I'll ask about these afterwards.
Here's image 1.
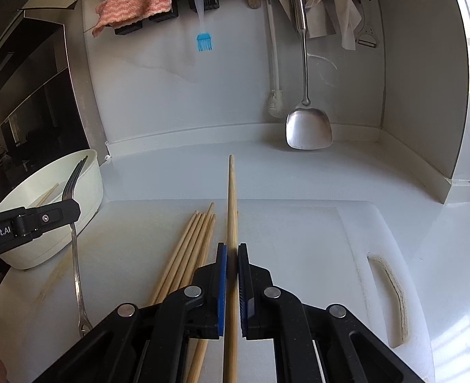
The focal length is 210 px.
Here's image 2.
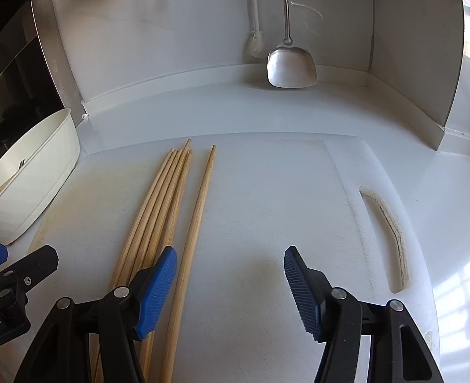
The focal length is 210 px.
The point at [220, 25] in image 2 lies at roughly 33.6 cm from the camera.
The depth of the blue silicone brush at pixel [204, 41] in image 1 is 32.3 cm.
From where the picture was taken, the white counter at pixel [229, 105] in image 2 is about 31.9 cm away.
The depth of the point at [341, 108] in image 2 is 29.8 cm.
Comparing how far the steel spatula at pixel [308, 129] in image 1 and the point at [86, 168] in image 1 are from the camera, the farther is the steel spatula at pixel [308, 129] in image 1.
